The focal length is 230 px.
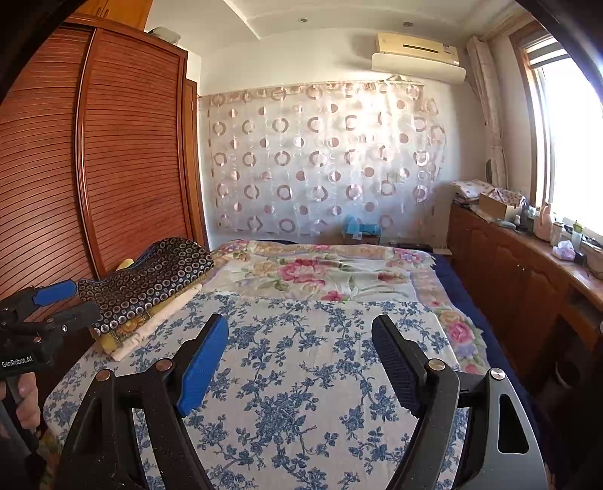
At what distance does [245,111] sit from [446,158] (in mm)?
1848

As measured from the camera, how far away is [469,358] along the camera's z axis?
21.35 inches

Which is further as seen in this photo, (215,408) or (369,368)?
(369,368)

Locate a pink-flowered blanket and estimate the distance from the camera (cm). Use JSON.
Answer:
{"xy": [320, 271], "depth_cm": 115.2}

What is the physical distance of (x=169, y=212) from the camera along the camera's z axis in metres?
1.119

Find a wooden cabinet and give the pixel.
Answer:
(528, 264)

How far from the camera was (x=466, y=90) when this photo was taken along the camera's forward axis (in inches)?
51.97

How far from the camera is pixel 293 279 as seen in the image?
108.0cm

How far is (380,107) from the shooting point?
5.267ft

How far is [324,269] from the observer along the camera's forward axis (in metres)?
1.171

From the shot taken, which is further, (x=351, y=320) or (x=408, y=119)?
(x=408, y=119)

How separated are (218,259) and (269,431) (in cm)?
114.8

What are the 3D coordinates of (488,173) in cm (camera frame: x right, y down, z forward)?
(163.5, -73.0, 146.3)

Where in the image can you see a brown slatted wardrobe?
[112, 150]

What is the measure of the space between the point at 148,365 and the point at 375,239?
178.8 centimetres

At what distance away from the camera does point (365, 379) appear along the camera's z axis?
0.894 ft

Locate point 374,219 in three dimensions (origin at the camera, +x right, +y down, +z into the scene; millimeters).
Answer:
(629, -331, 1971)

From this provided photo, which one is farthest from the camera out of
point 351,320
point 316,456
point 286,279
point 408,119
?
point 408,119

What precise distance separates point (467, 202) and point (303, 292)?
1520 millimetres

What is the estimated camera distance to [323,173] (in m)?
1.928
